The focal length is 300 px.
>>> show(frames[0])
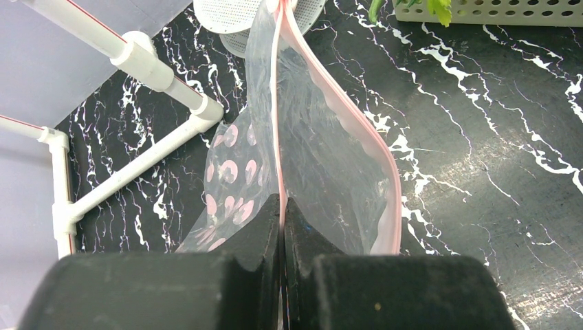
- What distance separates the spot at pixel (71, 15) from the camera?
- The camera is 25.9cm from the spot at pixel (71, 15).
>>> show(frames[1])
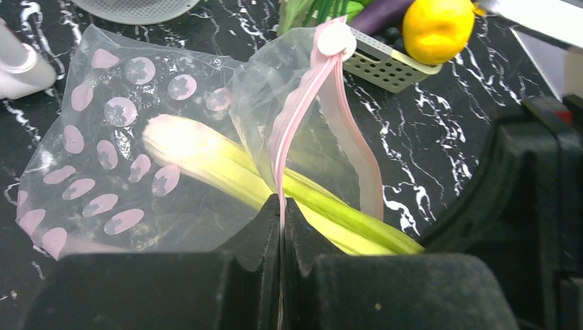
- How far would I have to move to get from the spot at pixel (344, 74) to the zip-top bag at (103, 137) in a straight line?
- Roughly 31.4cm.
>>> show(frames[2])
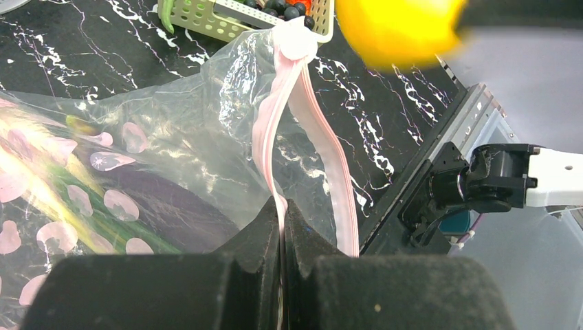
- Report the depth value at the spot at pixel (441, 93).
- Depth: 57.2cm.
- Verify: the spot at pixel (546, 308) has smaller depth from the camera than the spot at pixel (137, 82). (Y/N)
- N.
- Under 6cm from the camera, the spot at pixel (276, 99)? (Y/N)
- N.
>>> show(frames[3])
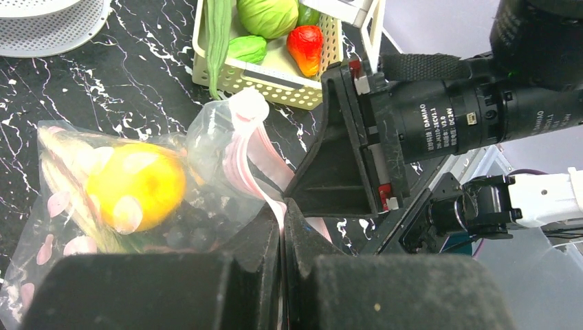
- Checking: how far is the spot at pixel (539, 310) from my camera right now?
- Maybe 57.9cm.
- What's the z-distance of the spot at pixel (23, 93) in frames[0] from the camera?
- Around 58.8cm.
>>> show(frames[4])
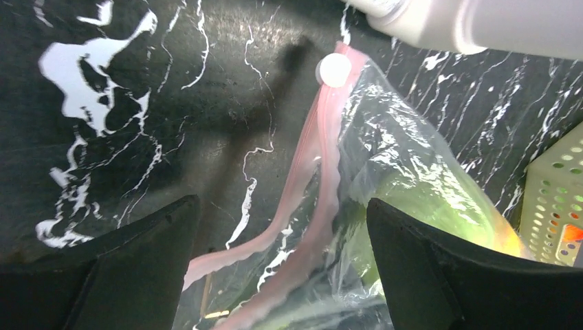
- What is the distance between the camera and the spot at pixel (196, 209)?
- Approximately 14.9cm.
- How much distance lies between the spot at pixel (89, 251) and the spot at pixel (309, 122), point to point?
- The distance is about 13.2cm.
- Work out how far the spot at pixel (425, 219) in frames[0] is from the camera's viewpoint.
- I'd say 30.6cm.
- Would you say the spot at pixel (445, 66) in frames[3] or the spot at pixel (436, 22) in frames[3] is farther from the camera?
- Probably the spot at pixel (436, 22) in frames[3].
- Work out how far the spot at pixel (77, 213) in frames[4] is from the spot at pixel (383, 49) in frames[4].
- I'd say 19.3cm.
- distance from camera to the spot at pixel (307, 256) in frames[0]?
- Close to 7.6cm.
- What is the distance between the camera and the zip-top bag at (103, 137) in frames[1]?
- The depth is 31.5cm.
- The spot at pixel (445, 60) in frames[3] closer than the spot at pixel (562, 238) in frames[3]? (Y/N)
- Y.
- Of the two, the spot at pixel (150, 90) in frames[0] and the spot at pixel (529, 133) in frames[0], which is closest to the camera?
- The nearer one is the spot at pixel (529, 133) in frames[0].
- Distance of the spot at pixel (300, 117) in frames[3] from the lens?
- 47.8cm, roughly.
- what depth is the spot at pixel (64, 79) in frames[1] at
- About 33.6cm from the camera.
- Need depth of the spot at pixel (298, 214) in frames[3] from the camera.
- The camera is 11.6cm from the spot at pixel (298, 214) in frames[3].
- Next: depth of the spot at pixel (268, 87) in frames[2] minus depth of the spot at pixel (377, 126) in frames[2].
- Depth difference is -34.5cm.
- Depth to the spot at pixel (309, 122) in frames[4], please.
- Approximately 18.2cm.
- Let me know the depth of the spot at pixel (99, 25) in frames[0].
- 27.9cm from the camera.
